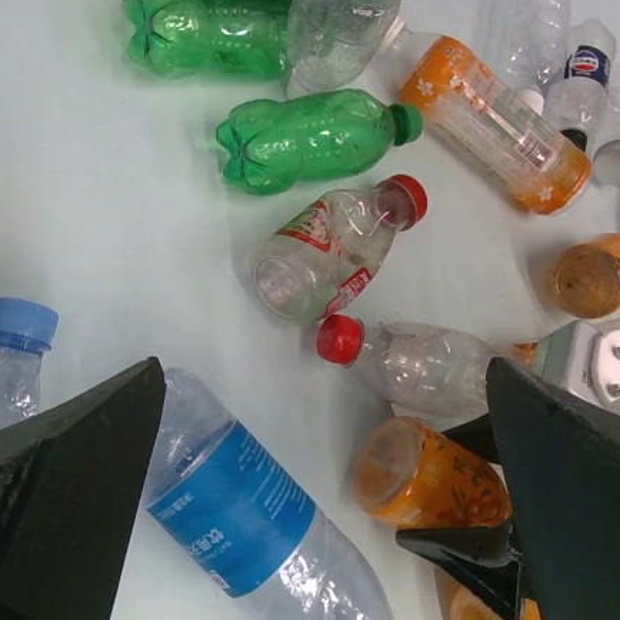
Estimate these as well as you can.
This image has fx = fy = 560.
Of the two objects the dark blue label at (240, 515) and the orange bottle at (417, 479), the farther one from the fingertips is the orange bottle.
To line up with the gripper, the blue cap at (15, 316) must be moved to the right in this image.
Vertical direction in the photo, the blue cap at (15, 316) to the orange bottle: down.
